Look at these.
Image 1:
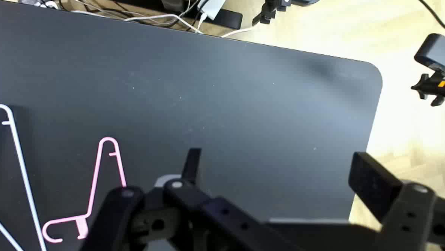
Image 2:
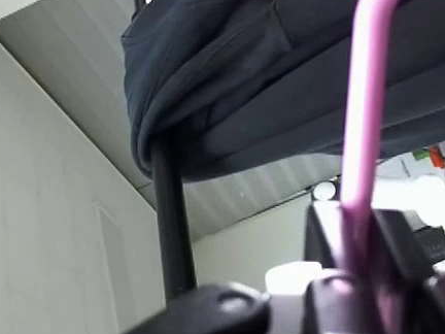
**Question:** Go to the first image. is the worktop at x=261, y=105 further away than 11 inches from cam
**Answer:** Yep

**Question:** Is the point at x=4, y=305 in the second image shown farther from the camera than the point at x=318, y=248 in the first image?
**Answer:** Yep

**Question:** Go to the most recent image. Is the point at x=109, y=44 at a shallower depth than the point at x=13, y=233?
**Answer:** Nope

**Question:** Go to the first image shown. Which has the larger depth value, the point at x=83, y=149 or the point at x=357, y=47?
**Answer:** point at x=357, y=47

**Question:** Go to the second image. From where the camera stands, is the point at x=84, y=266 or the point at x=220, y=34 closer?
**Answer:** point at x=220, y=34

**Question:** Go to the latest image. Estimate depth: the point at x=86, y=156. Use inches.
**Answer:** 166.5

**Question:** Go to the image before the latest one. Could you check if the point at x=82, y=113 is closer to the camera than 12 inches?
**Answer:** Nope

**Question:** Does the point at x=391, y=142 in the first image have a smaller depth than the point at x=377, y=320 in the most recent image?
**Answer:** Nope

